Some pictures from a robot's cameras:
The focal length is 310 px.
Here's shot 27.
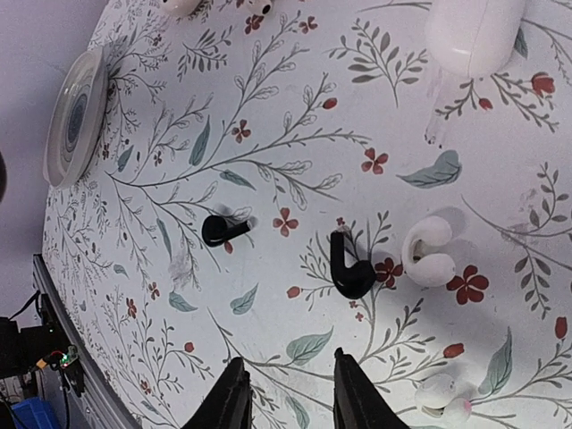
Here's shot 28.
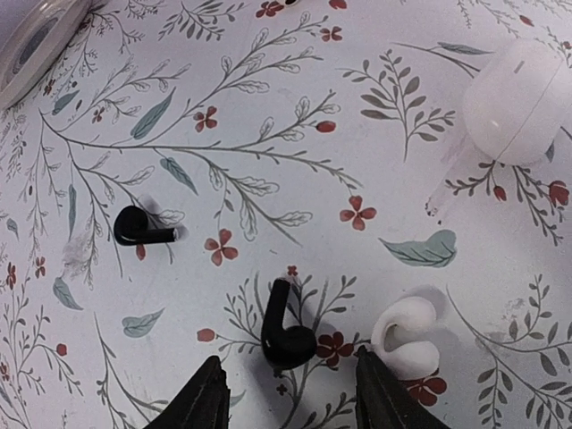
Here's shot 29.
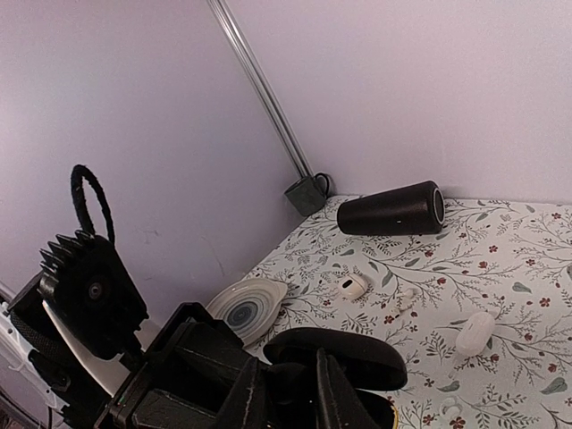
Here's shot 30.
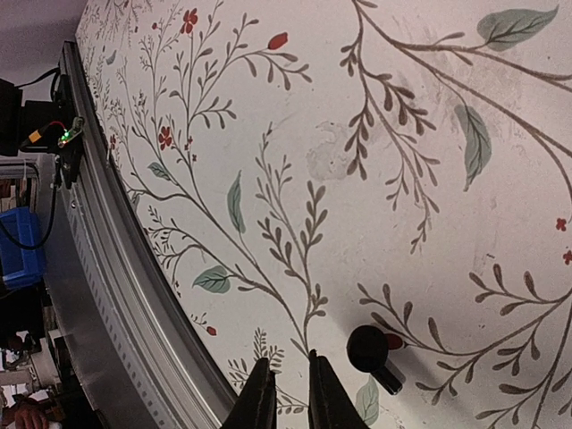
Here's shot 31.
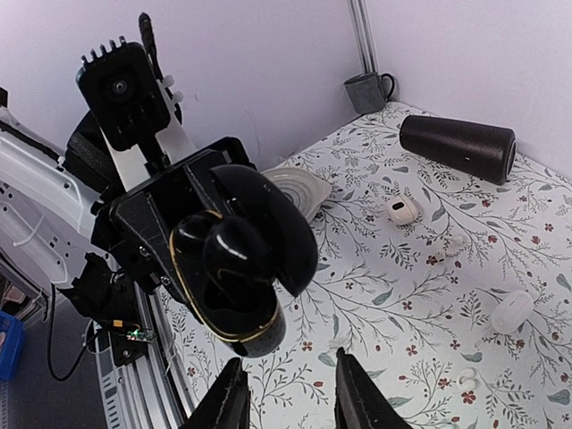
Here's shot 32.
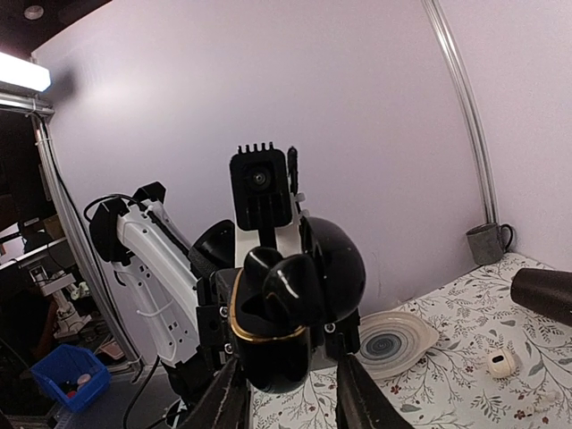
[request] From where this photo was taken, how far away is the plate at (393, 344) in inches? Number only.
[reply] 20.3
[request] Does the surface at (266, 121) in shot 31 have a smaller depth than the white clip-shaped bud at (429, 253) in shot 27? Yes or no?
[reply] No
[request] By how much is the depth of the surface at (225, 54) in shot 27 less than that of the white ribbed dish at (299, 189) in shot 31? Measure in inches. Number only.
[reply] 15.0
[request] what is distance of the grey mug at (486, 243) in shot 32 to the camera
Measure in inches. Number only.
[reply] 25.3
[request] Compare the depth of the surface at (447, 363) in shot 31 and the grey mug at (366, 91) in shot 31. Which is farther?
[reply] grey mug at (366, 91) in shot 31
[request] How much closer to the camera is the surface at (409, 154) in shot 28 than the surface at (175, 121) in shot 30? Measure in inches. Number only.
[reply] 2.3
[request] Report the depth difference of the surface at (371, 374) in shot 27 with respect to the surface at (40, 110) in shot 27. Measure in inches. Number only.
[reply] -11.0
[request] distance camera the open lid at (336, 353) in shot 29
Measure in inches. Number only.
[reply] 3.7
